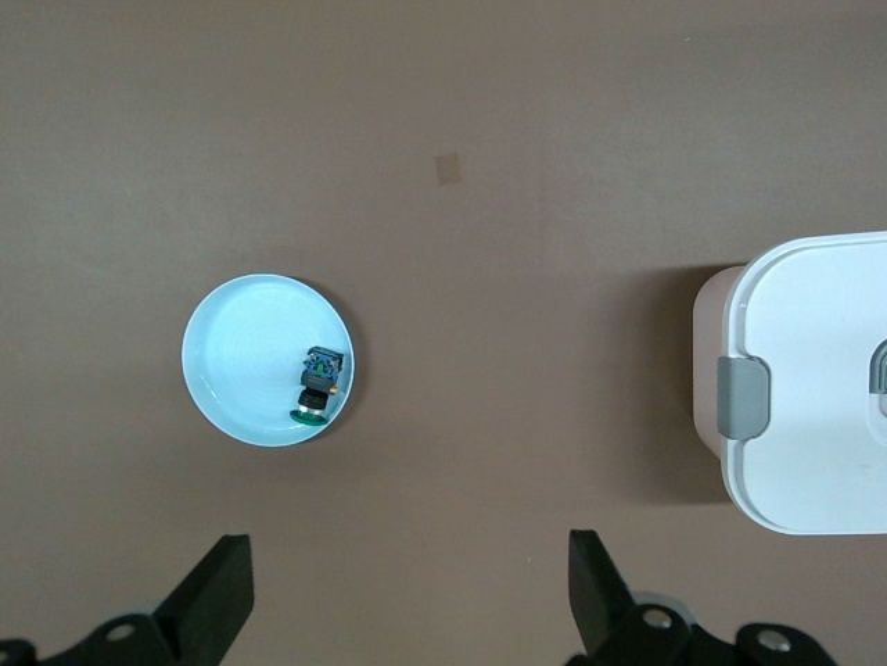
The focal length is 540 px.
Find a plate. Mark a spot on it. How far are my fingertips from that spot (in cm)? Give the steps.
Where the fingertips would meet: pixel (414, 542), depth ≈ 16.4 cm
Plate: pixel (237, 368), depth ≈ 58.2 cm
Forward = object depth - fingertip depth = 58.2 - 16.4 = 41.8 cm
Right of the fingertips ≈ -21.8 cm
Down from the fingertips ≈ -3.1 cm
Straight-line distance = √(forward² + right² + down²) = √(41.8² + (-21.8)² + (-3.1)²) = 47.2 cm
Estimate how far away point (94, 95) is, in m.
0.554
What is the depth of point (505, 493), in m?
0.588
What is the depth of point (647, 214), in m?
0.542
